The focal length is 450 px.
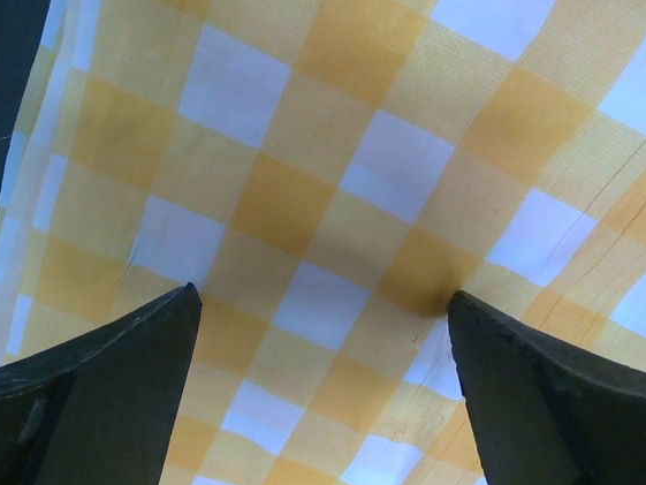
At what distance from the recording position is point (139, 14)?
124mm

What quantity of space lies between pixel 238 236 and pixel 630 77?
121mm

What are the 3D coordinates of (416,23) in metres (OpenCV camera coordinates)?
(0.025, -0.059, 0.120)

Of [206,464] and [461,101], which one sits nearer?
[461,101]

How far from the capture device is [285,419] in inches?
6.62

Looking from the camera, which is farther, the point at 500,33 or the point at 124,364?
the point at 500,33

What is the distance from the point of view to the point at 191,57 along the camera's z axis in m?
0.127

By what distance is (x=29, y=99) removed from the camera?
13.4cm

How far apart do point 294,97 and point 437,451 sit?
0.137 meters

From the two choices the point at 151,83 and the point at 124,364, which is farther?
the point at 151,83

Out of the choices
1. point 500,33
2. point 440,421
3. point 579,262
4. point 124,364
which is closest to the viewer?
point 124,364

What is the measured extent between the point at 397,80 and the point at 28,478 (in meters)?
0.119

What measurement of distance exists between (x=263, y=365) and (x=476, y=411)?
0.074 metres

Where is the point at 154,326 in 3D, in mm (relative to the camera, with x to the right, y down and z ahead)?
(-43, 21, 114)

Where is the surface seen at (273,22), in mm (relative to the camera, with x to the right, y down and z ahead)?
(-13, -60, 122)

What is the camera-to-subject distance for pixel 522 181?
0.436ft

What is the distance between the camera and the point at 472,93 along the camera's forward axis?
0.125 m

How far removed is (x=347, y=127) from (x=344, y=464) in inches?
5.02

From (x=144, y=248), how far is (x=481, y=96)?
0.372 feet

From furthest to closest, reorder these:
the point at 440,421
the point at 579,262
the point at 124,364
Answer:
the point at 440,421 > the point at 579,262 > the point at 124,364

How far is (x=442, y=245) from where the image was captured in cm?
14.1

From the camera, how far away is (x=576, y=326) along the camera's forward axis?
149 millimetres

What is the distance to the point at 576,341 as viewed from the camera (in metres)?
0.151
